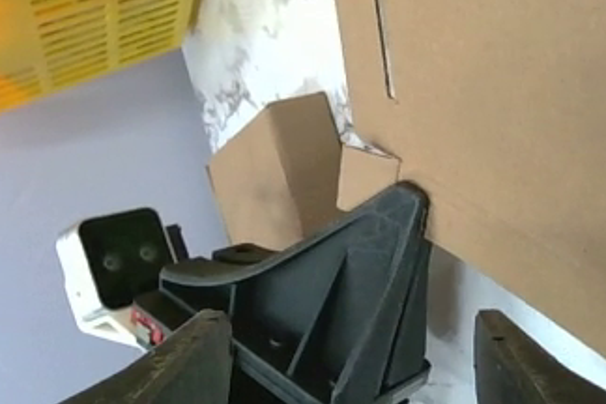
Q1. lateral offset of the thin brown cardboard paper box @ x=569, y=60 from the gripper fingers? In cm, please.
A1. From here, 4.5 centimetres right.

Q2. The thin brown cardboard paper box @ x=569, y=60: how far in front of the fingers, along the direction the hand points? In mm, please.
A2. Still 43 millimetres.

